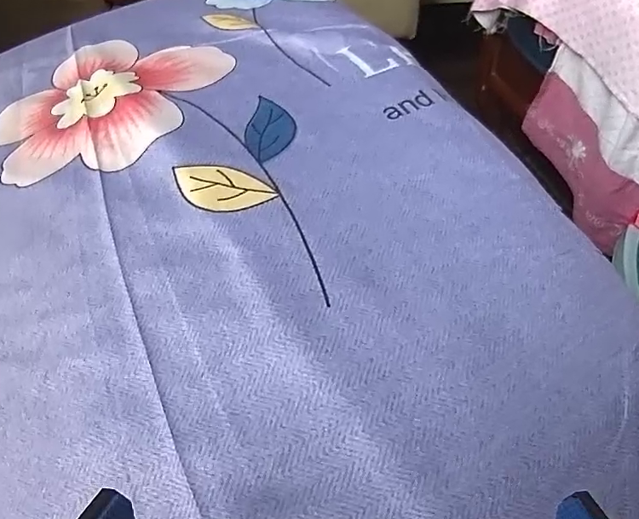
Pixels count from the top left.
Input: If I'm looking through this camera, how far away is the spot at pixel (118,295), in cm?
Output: around 20.2 cm
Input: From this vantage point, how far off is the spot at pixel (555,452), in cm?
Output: around 15.3 cm
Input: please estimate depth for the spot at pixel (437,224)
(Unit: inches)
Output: around 8.7 in
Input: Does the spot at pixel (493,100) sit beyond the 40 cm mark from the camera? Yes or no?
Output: yes
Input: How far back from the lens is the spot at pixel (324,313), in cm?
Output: around 19.1 cm
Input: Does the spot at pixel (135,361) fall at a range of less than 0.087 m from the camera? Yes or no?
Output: no
